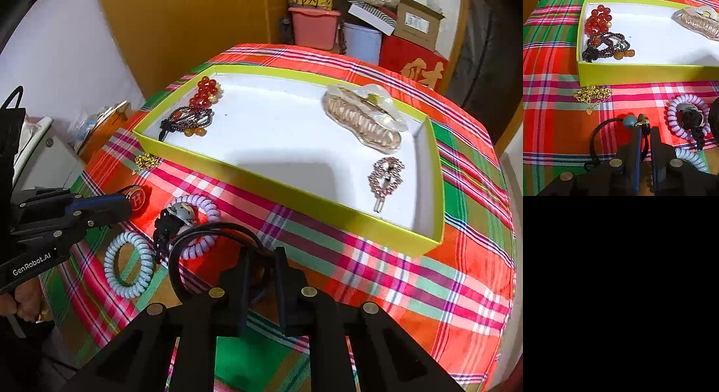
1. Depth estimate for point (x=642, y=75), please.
about 15.4 cm
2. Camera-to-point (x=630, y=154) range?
about 8.6 cm
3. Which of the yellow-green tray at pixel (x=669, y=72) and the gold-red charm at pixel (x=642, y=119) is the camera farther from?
the yellow-green tray
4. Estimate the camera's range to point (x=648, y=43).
about 20.4 cm
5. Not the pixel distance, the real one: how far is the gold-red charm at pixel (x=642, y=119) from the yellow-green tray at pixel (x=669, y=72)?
about 5.8 cm
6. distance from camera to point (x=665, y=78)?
about 16.6 cm
